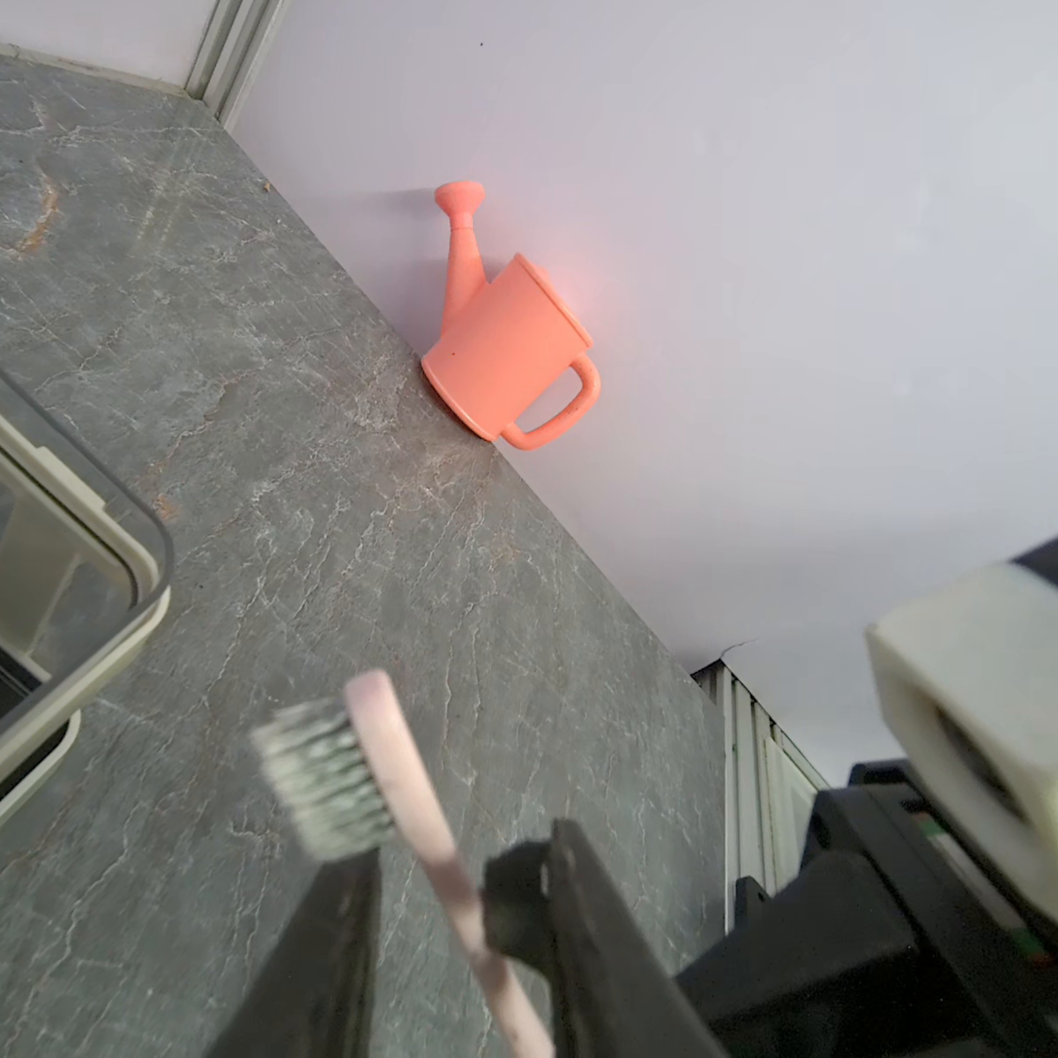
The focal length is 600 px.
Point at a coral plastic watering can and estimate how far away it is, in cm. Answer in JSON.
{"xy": [514, 336], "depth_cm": 47.6}
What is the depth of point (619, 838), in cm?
35.9
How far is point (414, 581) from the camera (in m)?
0.363
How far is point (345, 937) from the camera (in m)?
0.077
